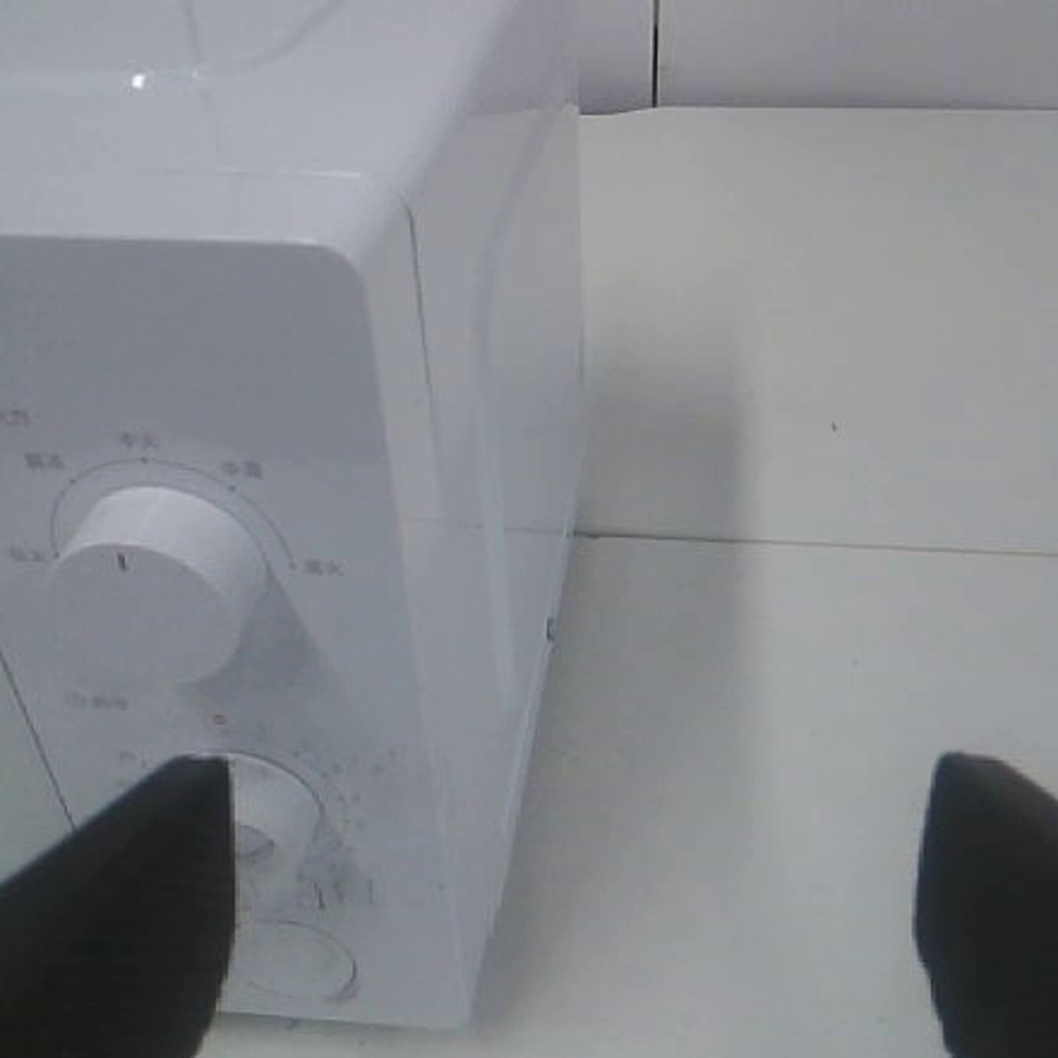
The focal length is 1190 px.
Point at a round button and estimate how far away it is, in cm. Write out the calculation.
Pixel: (157, 574)
Endpoints: (66, 548), (243, 628)
Apparent size = √((243 - 66)² + (628 - 548)²) = 194 px
Real size ≈ 3.4 cm
Distance = focal length · real size / apparent size = 1190 · 3.4 / 194 = 20.9 cm
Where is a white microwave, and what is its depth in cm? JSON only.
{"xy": [205, 286], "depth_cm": 20.3}
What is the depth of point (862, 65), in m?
0.99
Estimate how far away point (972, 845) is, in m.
0.11
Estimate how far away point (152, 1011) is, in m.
0.10
